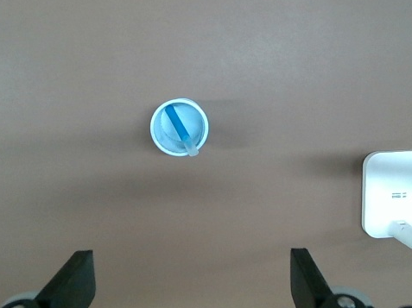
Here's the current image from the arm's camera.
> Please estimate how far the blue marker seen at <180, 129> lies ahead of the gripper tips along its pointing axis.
39.3cm along the approach axis.
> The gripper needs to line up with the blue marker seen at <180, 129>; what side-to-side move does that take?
Looks like 4.2cm to the left.
